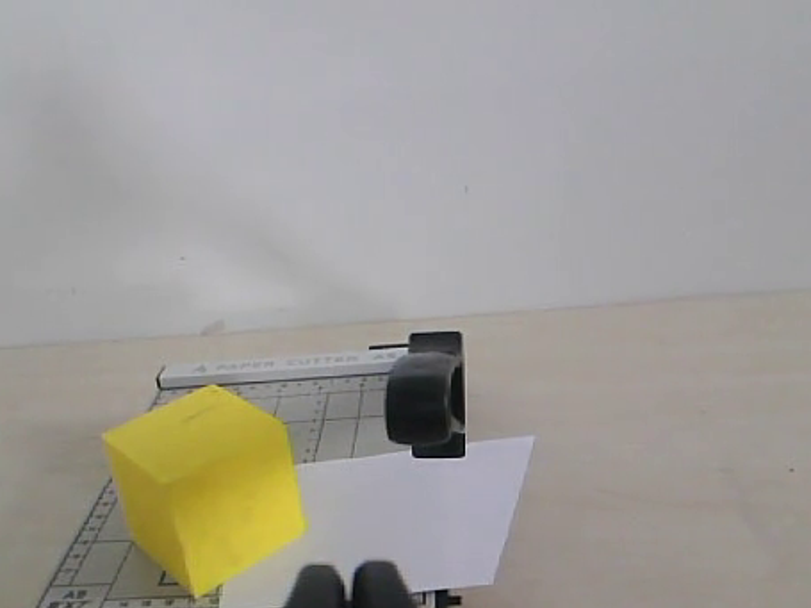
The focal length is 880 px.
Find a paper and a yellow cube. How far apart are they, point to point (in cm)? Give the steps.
Paper: pixel (435, 517), depth ≈ 40.9 cm
Yellow cube: pixel (202, 464), depth ≈ 36.3 cm
Gap in the image plane ≈ 10.5 cm
Depth gap = 40.9 − 36.3 = 4.6 cm
Distance = √(gap in the image plane² + depth gap²) = √(10.5² + 4.6²) = 11.5 cm
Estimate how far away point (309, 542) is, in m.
0.406
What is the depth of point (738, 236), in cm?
63.4
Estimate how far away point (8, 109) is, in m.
0.648
